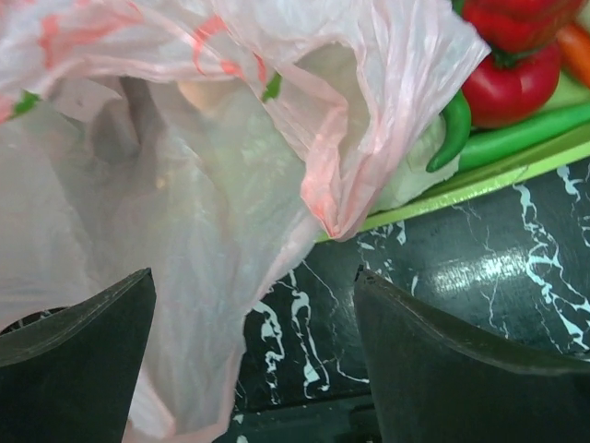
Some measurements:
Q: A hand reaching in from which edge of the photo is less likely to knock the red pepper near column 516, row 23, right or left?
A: left
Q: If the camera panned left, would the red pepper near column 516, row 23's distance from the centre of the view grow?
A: yes
